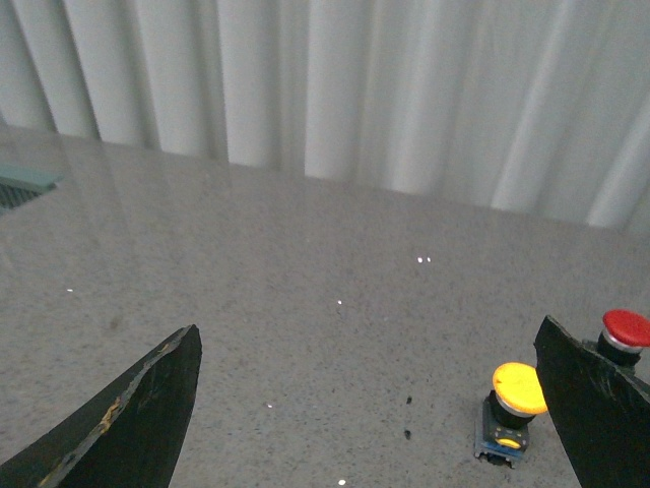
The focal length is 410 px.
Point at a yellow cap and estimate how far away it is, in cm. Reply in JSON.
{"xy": [515, 381], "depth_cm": 26.9}
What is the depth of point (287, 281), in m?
0.473
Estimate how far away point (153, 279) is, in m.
0.469
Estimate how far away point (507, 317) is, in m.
0.433
